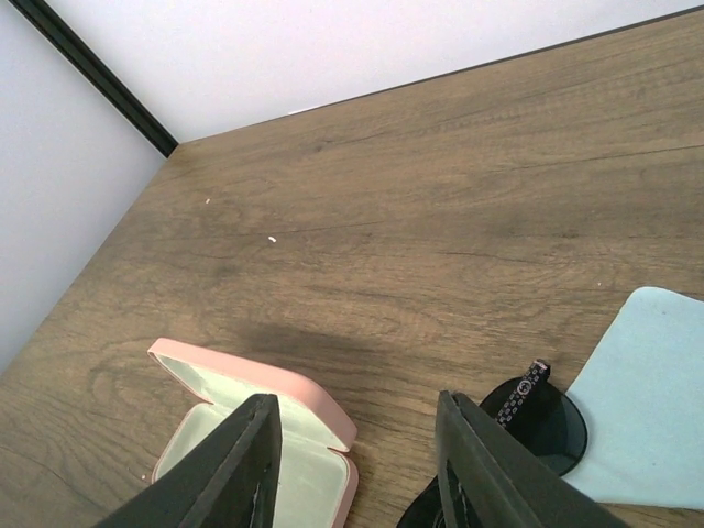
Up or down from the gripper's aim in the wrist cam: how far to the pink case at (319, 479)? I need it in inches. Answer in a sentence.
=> Measured in the wrist cam image, the pink case at (319, 479)'s vertical distance from the end effector's aim line is 6.8 inches down.
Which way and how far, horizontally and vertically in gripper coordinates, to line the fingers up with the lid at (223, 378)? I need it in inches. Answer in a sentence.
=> Aligning the claw with the lid at (223, 378) in the tool frame takes 3.2 inches left and 4.2 inches down.
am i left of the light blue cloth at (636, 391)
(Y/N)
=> Y
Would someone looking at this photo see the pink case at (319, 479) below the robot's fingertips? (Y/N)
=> Y.
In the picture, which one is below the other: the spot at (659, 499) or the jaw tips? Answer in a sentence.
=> The spot at (659, 499) appears below the jaw tips in the picture.
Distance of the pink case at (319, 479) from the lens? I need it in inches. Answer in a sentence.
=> Looking through the camera, the pink case at (319, 479) is about 10.9 inches away.
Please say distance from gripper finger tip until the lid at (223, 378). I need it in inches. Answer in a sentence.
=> The distance from the fingertips to the lid at (223, 378) is 7.5 inches.
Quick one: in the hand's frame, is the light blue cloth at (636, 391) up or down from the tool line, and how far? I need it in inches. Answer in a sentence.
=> In the gripper's own frame, the vertical correction needed to align with the light blue cloth at (636, 391) is 3.3 inches down.
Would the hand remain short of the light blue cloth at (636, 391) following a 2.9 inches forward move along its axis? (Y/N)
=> Y
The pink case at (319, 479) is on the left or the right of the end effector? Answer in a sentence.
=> The pink case at (319, 479) is positioned to the gripper's left.
